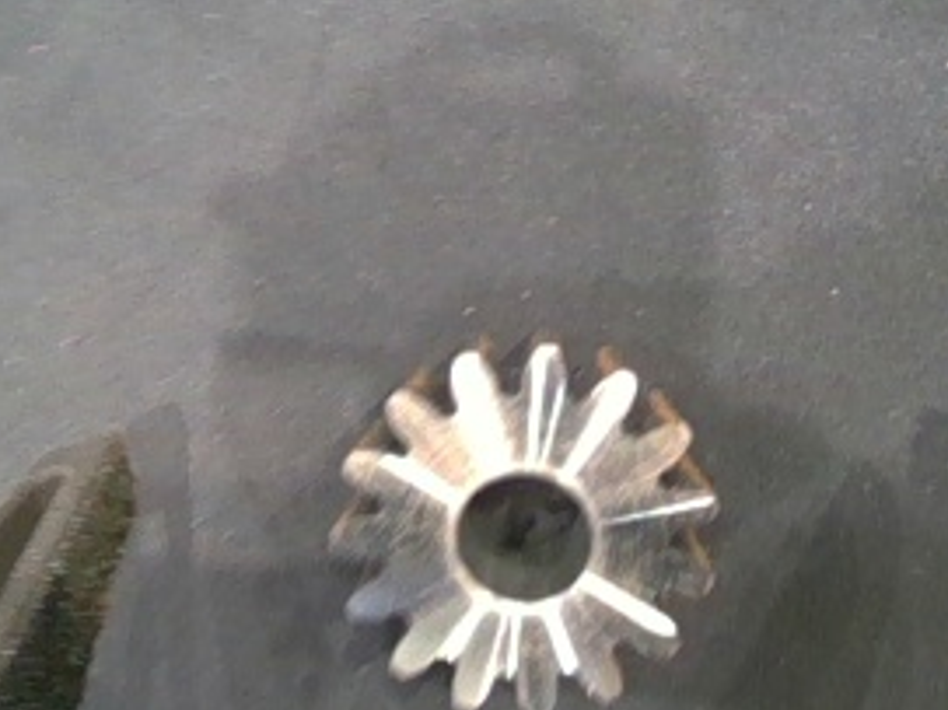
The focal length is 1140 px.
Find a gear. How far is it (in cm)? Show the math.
Position in the image: (522, 519)
Edges: (405, 619), (677, 416)
Span in the image = sqrt((677 - 405)^2 + (619 - 416)^2) = 339 px
Actual span ≈ 3.7 cm
Depth = focal length * actual span / span in the image = 1140 * 3.7 / 339 = 12.4 cm
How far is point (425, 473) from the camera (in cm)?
12.2
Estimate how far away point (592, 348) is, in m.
0.14
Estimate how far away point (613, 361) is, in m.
0.14
